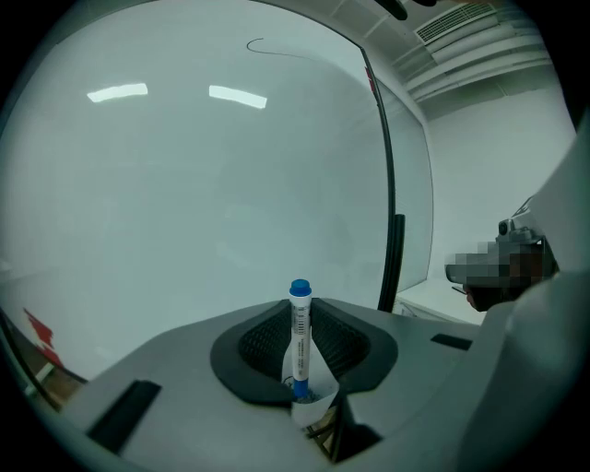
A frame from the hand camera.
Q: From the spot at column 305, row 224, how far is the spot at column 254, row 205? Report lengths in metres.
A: 0.182 m
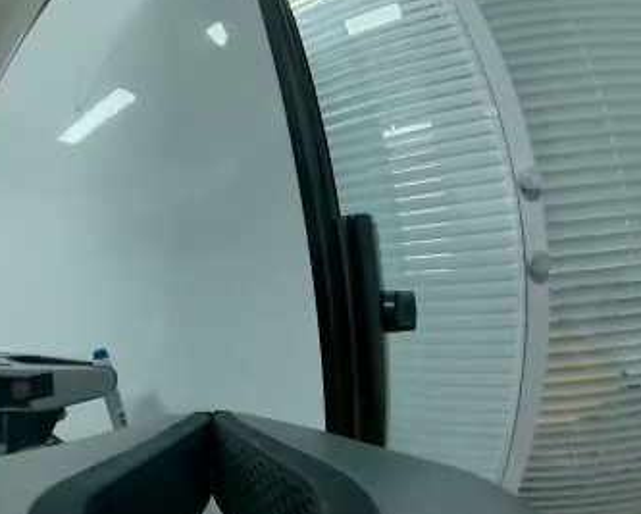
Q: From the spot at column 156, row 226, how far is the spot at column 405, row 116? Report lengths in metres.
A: 0.393 m
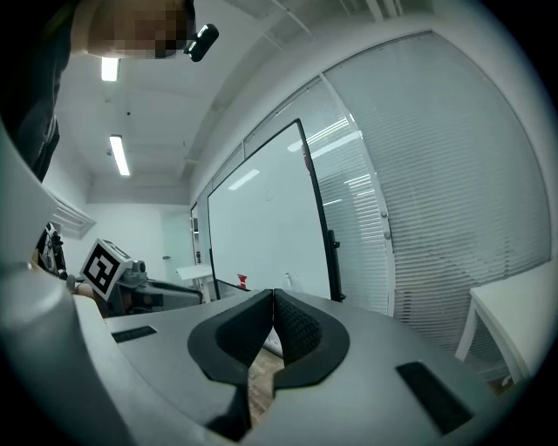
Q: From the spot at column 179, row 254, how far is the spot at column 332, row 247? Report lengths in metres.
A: 4.355 m
